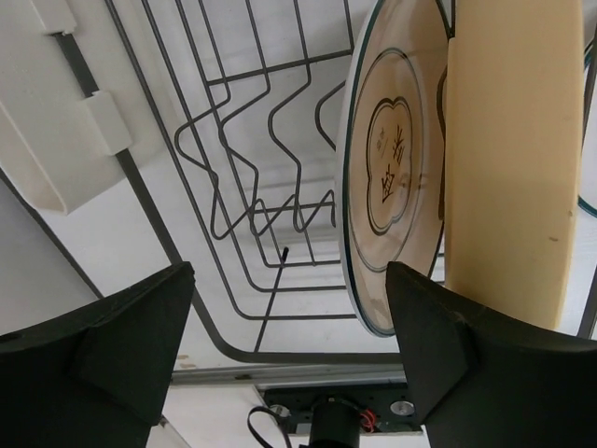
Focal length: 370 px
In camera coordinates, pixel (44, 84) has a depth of 170 mm.
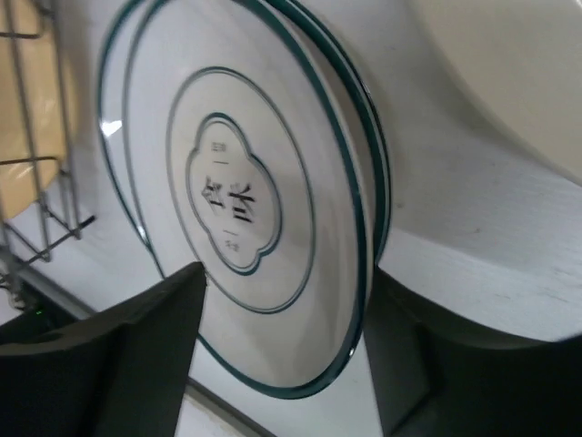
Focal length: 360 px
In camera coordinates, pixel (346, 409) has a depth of 230 mm.
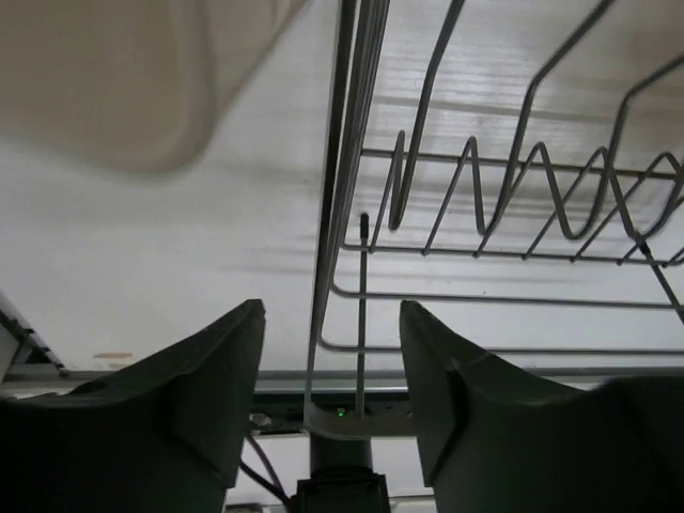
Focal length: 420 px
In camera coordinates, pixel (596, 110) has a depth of 189 mm.
